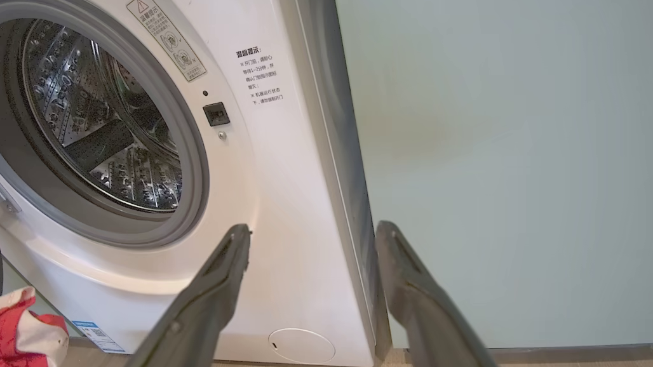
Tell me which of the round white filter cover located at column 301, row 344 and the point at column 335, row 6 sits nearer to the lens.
the point at column 335, row 6
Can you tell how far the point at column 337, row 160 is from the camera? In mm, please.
about 312 millimeters
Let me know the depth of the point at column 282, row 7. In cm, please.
about 23.5 centimeters
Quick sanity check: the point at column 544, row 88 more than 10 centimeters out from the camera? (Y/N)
Y
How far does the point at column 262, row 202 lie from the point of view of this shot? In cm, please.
about 34.6 centimeters
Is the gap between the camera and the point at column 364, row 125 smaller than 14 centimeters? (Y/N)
N
